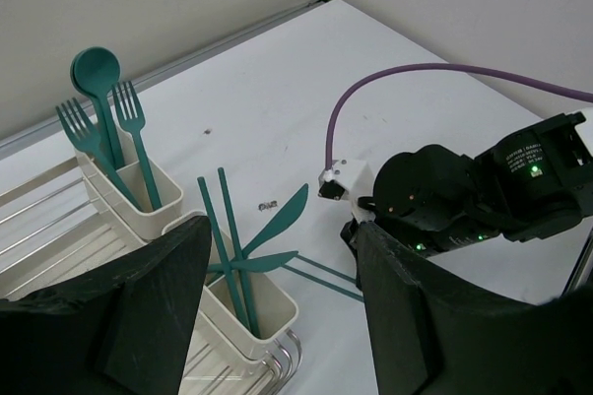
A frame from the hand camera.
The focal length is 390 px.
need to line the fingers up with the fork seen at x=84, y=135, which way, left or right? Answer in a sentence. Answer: From the hand's current position, the fork seen at x=84, y=135 is to the left.
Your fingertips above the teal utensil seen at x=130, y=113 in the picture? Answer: No.
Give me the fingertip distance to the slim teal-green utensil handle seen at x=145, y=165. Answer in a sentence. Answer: The gap between the jaw tips and the slim teal-green utensil handle seen at x=145, y=165 is about 0.257 meters.
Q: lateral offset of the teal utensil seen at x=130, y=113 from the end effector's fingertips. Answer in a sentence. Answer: The left/right gap between the gripper fingers and the teal utensil seen at x=130, y=113 measures 0.153 meters to the left.
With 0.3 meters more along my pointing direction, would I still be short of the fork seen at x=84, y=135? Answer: no
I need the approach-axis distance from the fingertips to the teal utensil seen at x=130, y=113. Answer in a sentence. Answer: The axial distance from the jaws to the teal utensil seen at x=130, y=113 is 0.197 meters.
